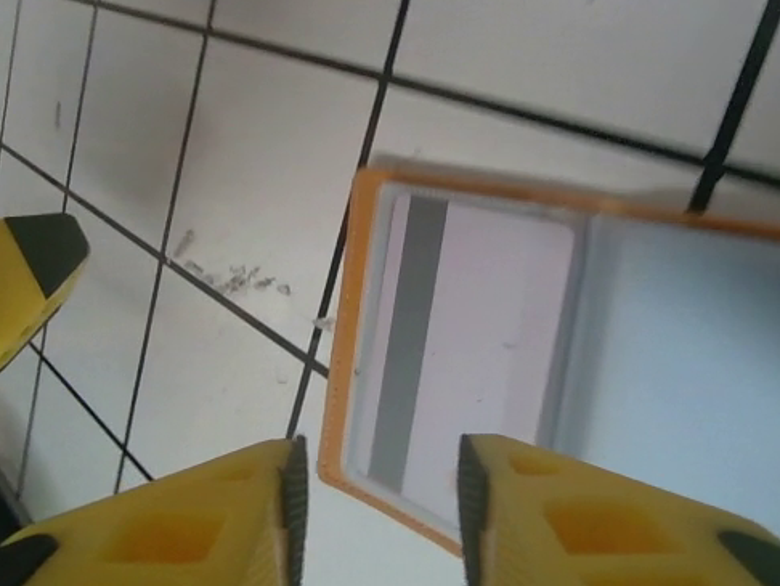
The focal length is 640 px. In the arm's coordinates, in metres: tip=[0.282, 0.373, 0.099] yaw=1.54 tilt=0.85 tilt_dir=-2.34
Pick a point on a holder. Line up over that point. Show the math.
Holder: at (626, 326)
Where the gripper would land: (582, 396)
Gap right in the image ≈ 0.011 m
Gap up in the image ≈ 0.016 m
Image right, in the arm's axes = (cos(yaw), sin(yaw)) = (cos(1.54), sin(1.54)) = (0.031, 1.000)
Image up, in the arm's axes = (-sin(yaw), cos(yaw)) = (-1.000, 0.031)
Move = gap right * image right + gap up * image up = 0.011 * (0.031, 1.000) + 0.016 * (-1.000, 0.031) = (-0.016, 0.011) m
Goal = tip + move = (0.282, 0.373) + (-0.016, 0.011) = (0.266, 0.384) m
Length of the move = sqrt((-0.016)^2 + 0.011^2) = 0.019 m
Lined up already (within 0.02 m)? 0.019 < 0.02, so yes
